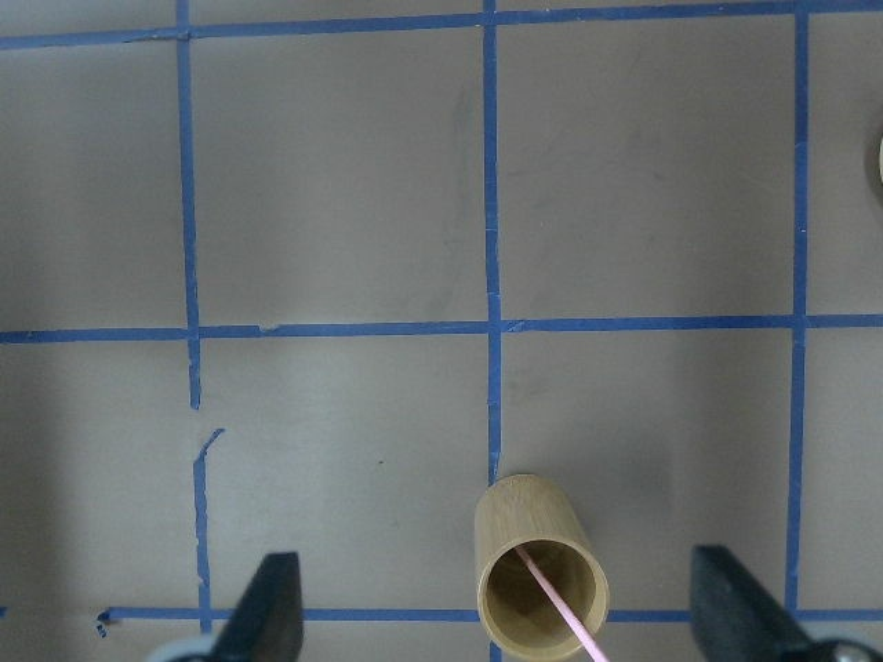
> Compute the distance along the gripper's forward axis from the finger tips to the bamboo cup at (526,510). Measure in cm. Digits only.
26.7
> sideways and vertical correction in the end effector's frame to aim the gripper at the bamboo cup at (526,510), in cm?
right by 4.3, down by 9.4
